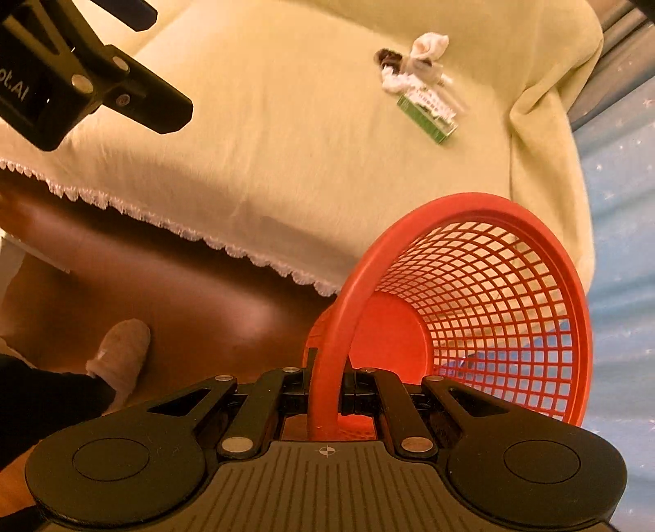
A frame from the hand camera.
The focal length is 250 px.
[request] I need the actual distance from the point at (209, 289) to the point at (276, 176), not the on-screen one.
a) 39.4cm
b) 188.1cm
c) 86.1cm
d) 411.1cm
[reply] a
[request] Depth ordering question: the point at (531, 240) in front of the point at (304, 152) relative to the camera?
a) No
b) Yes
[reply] b
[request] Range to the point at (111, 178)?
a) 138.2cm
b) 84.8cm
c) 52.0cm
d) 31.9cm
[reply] d
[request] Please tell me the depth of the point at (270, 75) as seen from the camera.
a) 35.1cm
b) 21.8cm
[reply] a
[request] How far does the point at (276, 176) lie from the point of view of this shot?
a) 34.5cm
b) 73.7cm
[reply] a
